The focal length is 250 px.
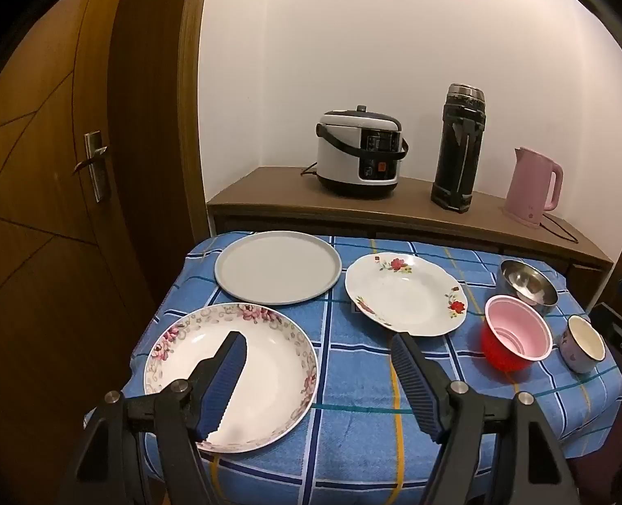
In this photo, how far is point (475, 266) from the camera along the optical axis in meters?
0.43

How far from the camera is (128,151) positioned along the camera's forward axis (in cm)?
40.2

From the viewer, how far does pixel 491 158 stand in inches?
28.90

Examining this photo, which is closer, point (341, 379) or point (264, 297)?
point (341, 379)

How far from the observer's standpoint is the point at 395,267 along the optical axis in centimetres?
38.8

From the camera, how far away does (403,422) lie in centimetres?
18.4

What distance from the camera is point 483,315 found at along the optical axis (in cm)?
31.2

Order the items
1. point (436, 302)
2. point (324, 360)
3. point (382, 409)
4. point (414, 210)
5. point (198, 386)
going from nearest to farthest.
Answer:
point (198, 386) → point (382, 409) → point (324, 360) → point (436, 302) → point (414, 210)

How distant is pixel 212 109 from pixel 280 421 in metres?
0.59

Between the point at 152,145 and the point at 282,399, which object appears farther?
the point at 152,145

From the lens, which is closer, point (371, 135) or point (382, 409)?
point (382, 409)

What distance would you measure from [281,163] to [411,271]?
66.2 centimetres

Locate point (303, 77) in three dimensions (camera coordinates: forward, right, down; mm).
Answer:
(705, -31, -599)

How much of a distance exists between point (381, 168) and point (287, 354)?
0.46m

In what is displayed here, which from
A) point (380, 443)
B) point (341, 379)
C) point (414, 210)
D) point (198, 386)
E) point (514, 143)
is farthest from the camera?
point (514, 143)

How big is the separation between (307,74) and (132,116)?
581 millimetres

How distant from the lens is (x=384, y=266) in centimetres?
38.7

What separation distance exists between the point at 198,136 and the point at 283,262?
0.32 m

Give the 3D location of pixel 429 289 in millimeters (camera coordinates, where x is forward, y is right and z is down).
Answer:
(353, 182, 54)

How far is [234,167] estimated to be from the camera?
0.66 metres

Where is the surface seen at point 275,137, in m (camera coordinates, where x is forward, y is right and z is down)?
(0.826, -0.128, -0.411)

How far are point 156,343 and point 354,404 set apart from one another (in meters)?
0.21

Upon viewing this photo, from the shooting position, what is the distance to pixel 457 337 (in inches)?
11.00
